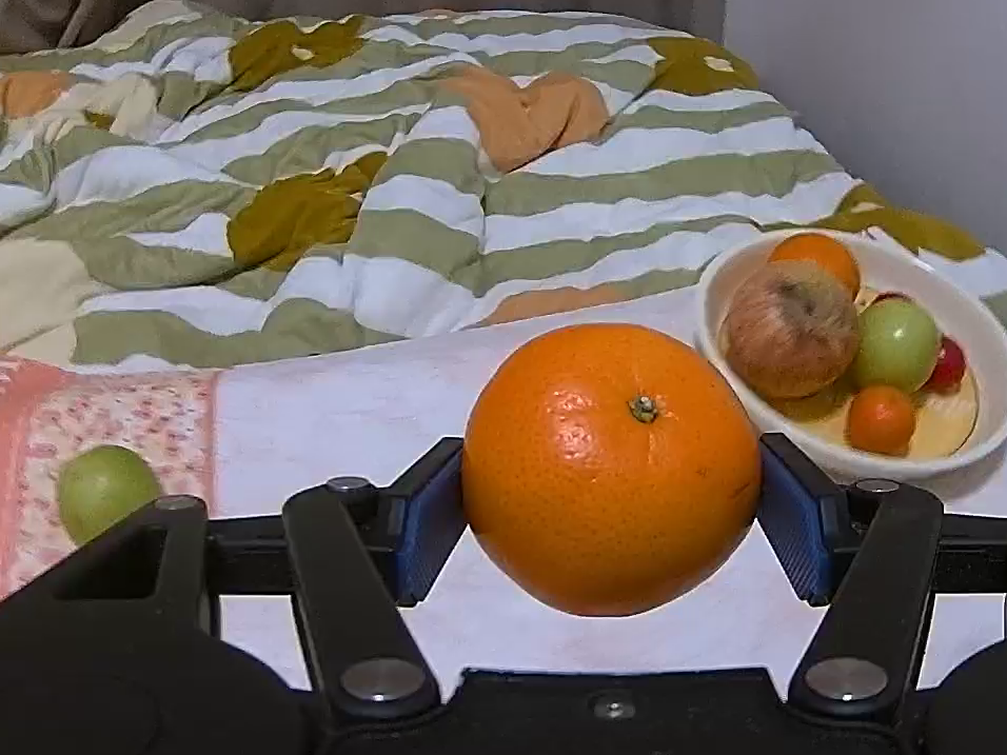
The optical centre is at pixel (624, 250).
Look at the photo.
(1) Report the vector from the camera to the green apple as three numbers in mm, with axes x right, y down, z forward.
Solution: (-212, 90, 270)
